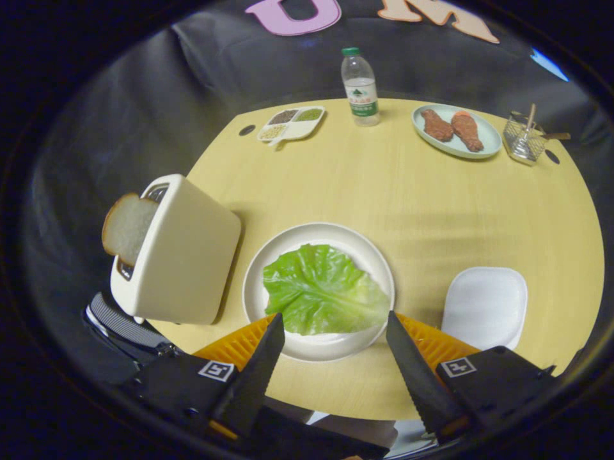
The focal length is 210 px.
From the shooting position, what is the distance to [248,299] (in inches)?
11.46

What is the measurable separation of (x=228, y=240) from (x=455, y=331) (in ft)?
1.242

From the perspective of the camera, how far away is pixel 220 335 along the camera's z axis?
1.001 feet

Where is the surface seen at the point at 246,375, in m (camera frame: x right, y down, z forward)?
(-0.030, 0.072, 0.068)

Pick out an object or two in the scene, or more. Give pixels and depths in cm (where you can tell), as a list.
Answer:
- water bottle (360, 87)
- white plate (365, 253): 27.5 cm
- pale blue plate (490, 137): 28.8 cm
- small divided dish (300, 128): 45.7 cm
- cream toaster (185, 256): 25.7 cm
- white tray (487, 306): 18.3 cm

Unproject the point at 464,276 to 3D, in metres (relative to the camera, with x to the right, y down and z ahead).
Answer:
(0.206, 0.070, 0.214)

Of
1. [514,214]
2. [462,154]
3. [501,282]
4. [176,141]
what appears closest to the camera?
[501,282]

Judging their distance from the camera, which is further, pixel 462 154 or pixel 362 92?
pixel 362 92

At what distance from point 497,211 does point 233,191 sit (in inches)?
20.93

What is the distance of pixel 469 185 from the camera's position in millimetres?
281

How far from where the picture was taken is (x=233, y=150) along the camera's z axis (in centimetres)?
54.6

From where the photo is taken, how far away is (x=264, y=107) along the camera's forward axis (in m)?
0.707

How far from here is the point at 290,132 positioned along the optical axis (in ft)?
1.519

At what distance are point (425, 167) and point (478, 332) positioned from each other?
12.99 inches

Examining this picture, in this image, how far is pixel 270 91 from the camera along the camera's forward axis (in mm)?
628

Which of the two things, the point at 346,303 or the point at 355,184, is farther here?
the point at 355,184

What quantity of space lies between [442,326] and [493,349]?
18.4cm

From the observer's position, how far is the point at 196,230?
276mm
